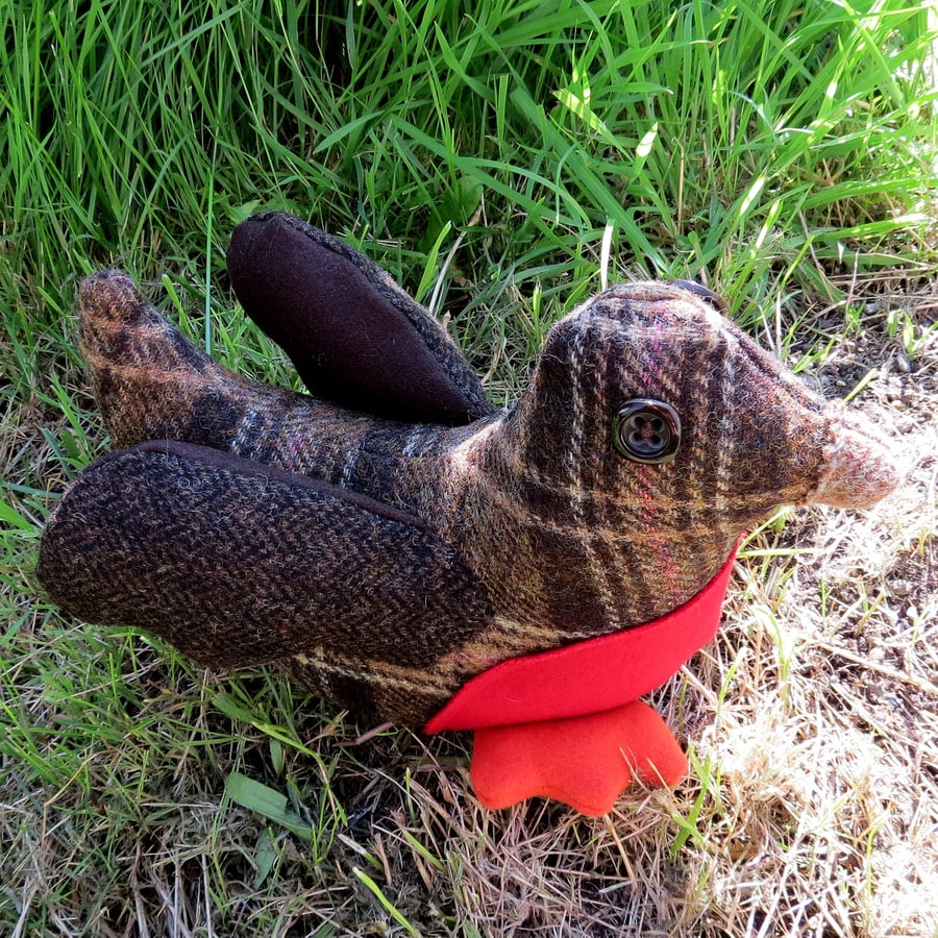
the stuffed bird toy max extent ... 25.8 cm.
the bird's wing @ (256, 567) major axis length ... 14.4 cm.
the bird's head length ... 11.1 cm.
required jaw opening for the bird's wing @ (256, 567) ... 6.4 cm.
